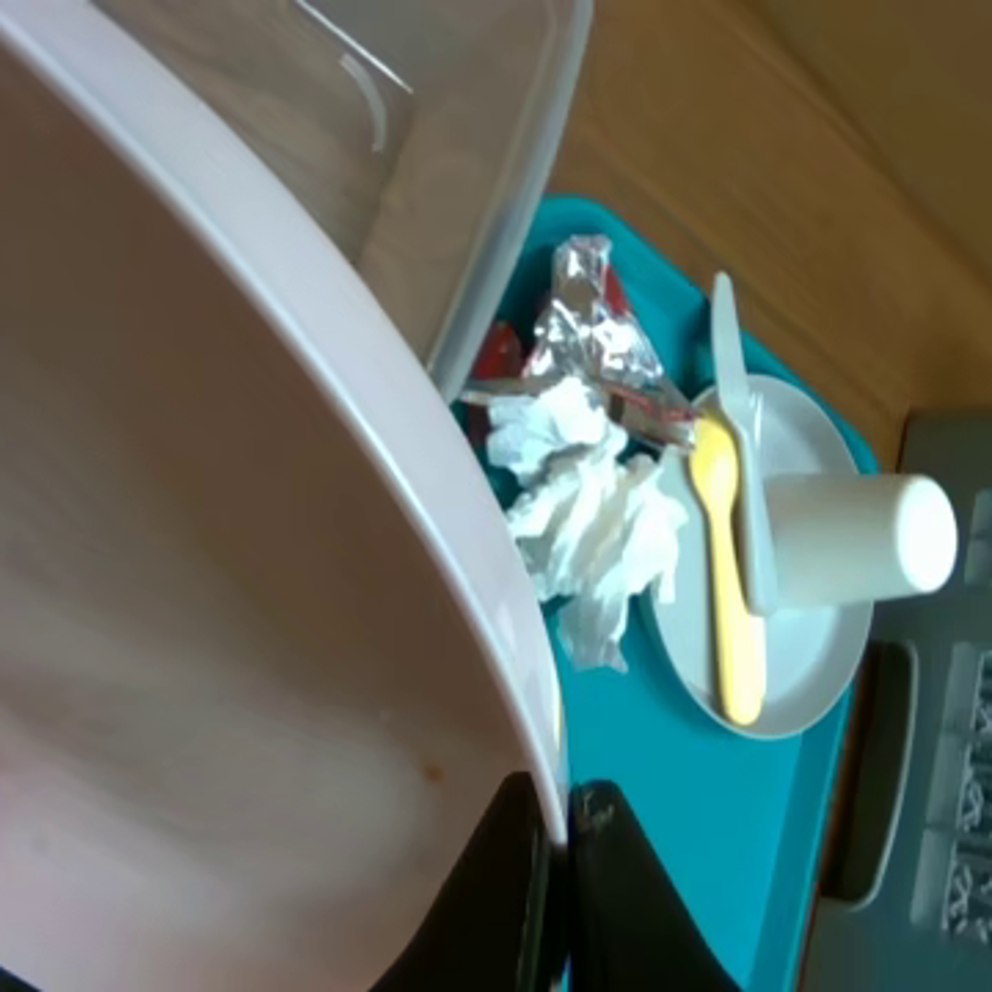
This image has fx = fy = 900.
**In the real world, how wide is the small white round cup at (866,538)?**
Best guess: 6.2 cm.

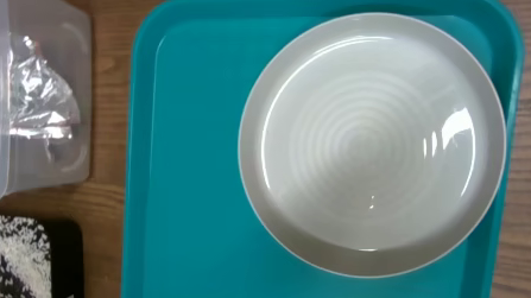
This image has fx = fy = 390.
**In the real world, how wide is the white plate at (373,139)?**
Best guess: 18.8 cm.

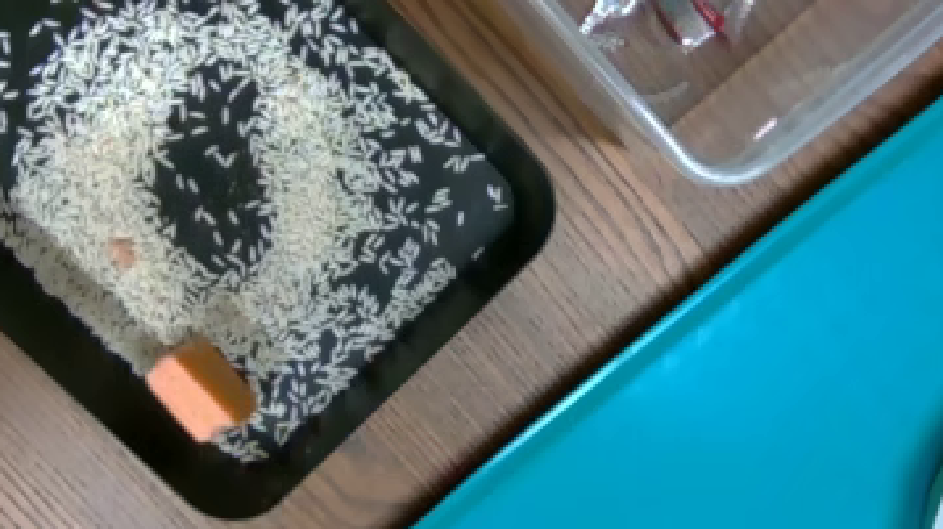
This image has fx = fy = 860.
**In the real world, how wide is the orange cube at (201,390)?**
Best guess: 3.6 cm.

